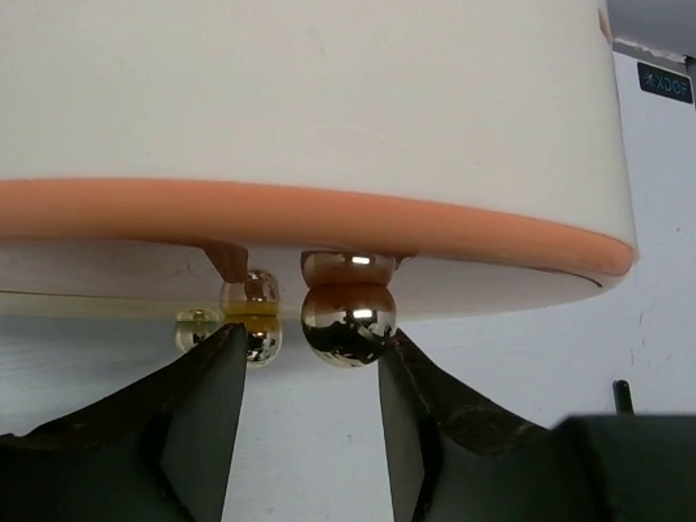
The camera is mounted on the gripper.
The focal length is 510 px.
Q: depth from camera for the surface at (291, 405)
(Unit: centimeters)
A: 33 cm
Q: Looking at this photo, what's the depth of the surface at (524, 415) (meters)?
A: 0.43 m
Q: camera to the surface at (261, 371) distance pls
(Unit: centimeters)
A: 32 cm
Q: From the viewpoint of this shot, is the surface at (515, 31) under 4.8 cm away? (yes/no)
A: no
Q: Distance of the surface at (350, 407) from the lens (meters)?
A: 0.35 m
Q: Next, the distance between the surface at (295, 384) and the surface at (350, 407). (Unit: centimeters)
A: 5 cm
